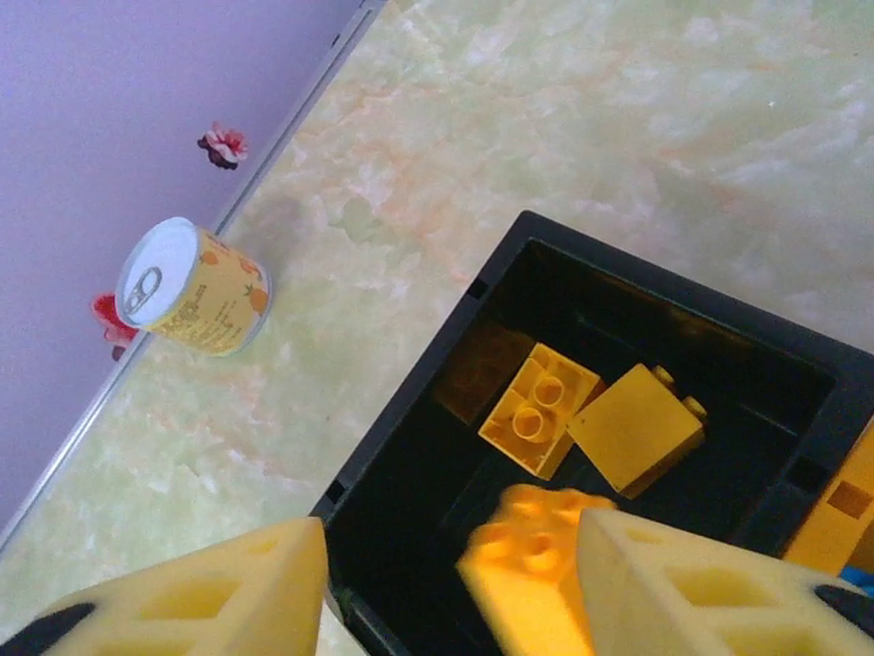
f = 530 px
Question: If the centre marker had to be moved to sit on the black bin seen at column 784, row 390, should the marker go right or left?
Answer: right

Question: If this photo were flipped top-to-bottom, on which side of centre would the black bin seen at column 784, row 390 be: right or left?
Answer: right

